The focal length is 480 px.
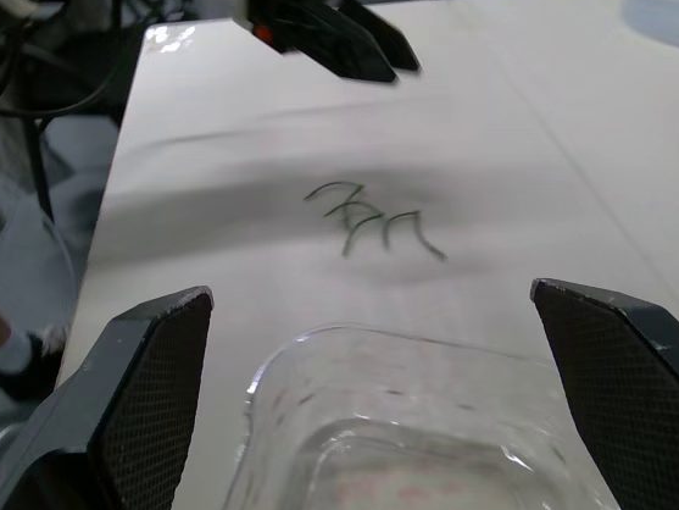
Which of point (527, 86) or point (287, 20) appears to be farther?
point (527, 86)

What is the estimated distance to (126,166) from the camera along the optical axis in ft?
1.463

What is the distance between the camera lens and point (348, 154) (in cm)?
43.9

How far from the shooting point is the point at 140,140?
47.3 cm

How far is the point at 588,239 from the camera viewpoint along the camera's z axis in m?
0.360

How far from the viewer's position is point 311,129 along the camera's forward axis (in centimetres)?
46.7

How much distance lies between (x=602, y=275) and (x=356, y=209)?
18.7 centimetres

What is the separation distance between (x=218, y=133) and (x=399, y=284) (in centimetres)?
25.4

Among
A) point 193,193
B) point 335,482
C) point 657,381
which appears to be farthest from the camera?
point 193,193

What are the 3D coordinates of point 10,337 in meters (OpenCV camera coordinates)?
(-0.612, 0.153, 0.865)

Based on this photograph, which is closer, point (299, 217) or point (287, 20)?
point (287, 20)

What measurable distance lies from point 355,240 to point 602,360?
29.0 centimetres

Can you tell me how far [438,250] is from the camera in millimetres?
356

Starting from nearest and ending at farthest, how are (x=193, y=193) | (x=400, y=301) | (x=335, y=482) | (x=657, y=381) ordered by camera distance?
1. (x=657, y=381)
2. (x=335, y=482)
3. (x=400, y=301)
4. (x=193, y=193)

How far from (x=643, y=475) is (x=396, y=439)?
0.669 ft

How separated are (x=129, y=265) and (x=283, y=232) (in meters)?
0.119

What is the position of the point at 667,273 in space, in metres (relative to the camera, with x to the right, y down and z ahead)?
(0.232, 0.013, 0.337)

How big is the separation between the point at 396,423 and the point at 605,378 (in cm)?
20.3

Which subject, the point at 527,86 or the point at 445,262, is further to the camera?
the point at 527,86

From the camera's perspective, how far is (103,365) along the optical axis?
64mm

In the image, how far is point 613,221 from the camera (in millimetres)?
373

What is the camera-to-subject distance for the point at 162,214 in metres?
0.396

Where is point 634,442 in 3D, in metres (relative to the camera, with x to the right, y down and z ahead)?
(0.044, 0.028, 0.071)
